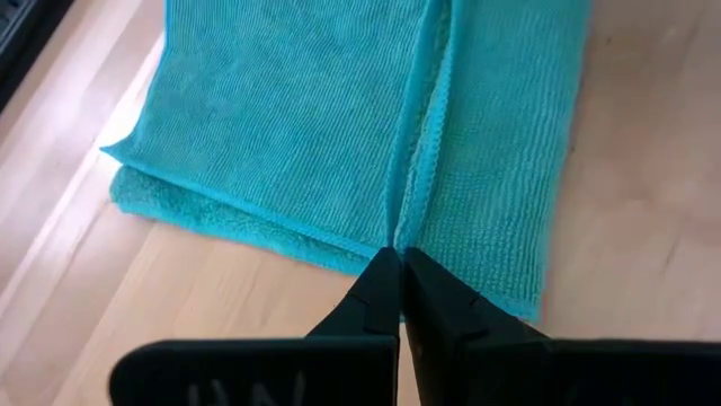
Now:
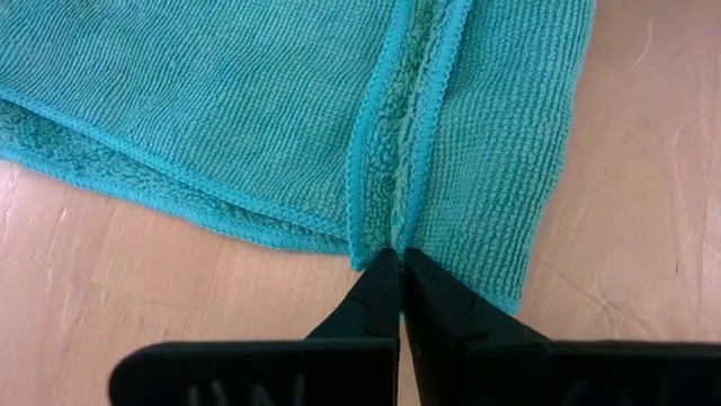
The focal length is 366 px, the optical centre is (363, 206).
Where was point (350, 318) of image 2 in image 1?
on the gripper
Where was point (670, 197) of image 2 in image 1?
out of view
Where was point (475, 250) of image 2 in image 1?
moved
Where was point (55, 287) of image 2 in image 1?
hidden
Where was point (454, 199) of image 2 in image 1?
moved
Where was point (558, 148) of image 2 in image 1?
moved
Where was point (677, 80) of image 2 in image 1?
out of view
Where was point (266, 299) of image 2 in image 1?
out of view
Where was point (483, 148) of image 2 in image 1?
moved
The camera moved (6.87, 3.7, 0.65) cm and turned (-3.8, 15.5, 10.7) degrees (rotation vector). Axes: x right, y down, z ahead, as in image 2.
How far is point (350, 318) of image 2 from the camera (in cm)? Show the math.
In image 1: it moves with the camera, so can't triangulate
Depth by eye ≈ 6.5 cm
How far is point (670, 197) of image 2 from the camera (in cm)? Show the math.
In image 1: out of view, so can't triangulate
Depth by eye ≈ 11.1 cm
